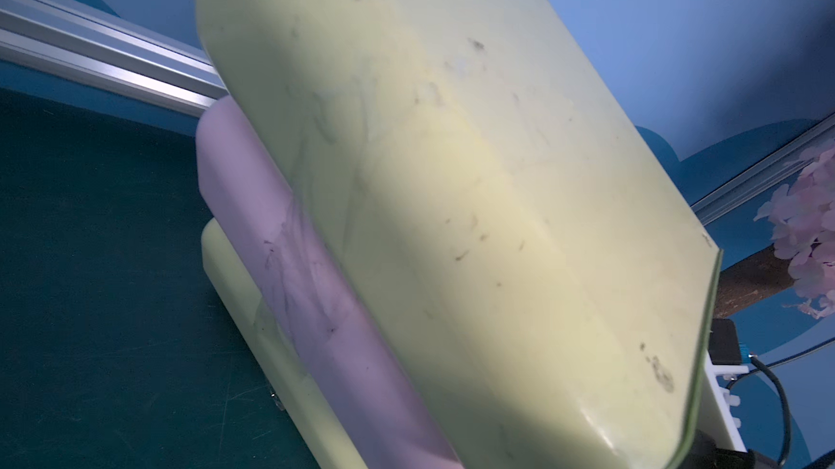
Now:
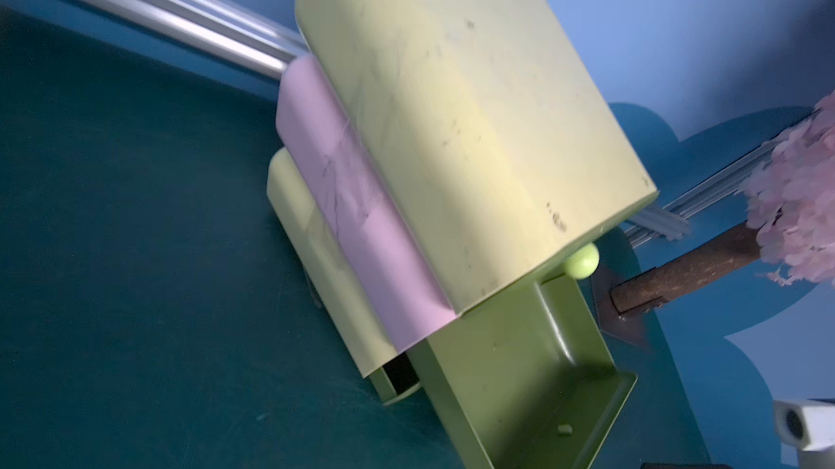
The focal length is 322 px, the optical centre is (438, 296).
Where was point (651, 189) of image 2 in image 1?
[715, 249]
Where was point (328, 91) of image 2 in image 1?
[263, 149]
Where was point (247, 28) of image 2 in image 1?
[166, 57]
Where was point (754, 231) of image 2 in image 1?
[783, 262]
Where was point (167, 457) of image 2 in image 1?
out of view
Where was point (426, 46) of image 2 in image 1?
[415, 85]
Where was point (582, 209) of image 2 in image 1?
[676, 330]
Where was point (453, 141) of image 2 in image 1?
[473, 253]
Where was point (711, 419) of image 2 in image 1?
hidden
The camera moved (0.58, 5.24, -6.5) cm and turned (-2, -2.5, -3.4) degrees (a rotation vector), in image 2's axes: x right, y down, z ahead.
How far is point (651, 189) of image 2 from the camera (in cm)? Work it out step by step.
In image 1: (715, 249)
Lens distortion: small
With the camera's turn undone = (715, 249) rotated by (2, 2.5, 3.4) degrees = (745, 253)
Parallax in x = 745 - 651 = 94 px
Pixels from centre = 745 - 438 = 307 px
Depth = (focal length · move right - pixels from centre · move ahead) / parallax = (322 · 0.58 - 307 · (-6.5)) / 94 = (186.76 - (-1995.5)) / 94 = 2182.26 / 94 = 23.2 cm
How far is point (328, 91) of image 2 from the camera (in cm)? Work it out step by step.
In image 1: (263, 149)
Lens distortion: small, but non-square pixels can throw off triangulation
Depth by eye ≈ 19.5 cm
